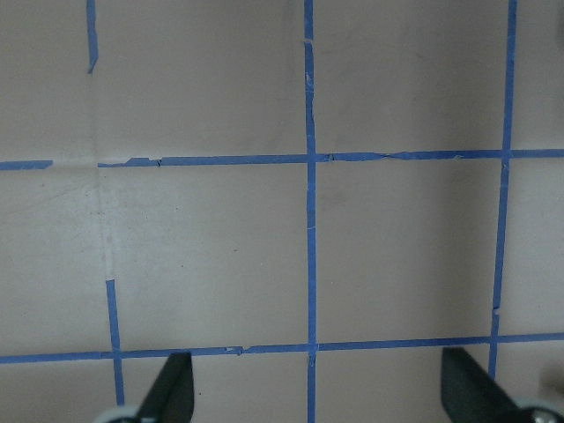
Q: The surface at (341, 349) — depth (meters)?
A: Somewhere near 0.528m.
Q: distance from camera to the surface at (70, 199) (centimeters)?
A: Around 48.4cm.
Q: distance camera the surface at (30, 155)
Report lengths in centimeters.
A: 47.4cm or so.
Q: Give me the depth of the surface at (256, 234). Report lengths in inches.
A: Looks like 19.7in.
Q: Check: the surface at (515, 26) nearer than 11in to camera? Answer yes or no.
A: no
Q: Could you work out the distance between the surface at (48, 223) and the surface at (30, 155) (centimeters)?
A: Looks like 8.1cm.
